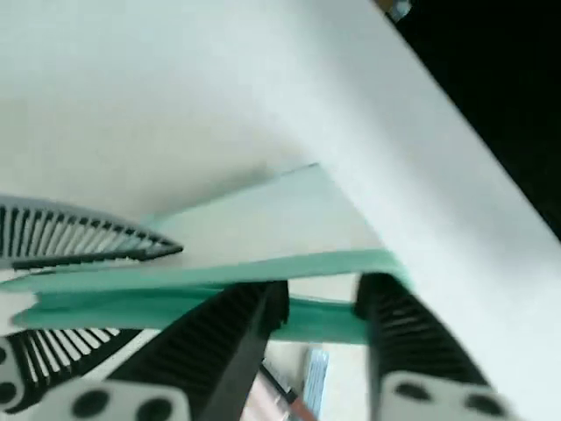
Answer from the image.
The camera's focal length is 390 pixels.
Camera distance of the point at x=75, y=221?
About 10.3 cm.
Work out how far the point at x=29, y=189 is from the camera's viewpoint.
About 24.5 cm.
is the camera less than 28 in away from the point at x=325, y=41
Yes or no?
Yes.
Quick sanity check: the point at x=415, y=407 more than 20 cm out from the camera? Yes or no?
No.
